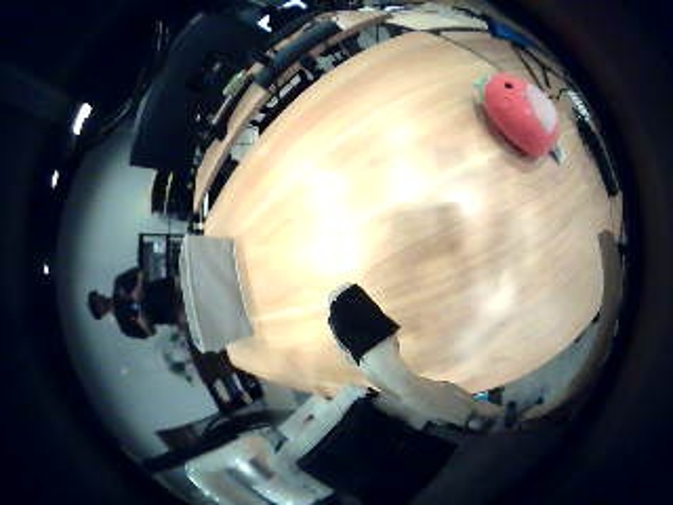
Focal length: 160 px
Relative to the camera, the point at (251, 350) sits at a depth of 43.1 centimeters.
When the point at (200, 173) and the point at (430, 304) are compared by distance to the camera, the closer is the point at (430, 304).
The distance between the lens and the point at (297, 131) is 32.3 centimeters.
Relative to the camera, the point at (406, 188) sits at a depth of 20.2 centimeters.
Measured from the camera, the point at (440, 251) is 17.9 centimeters away.
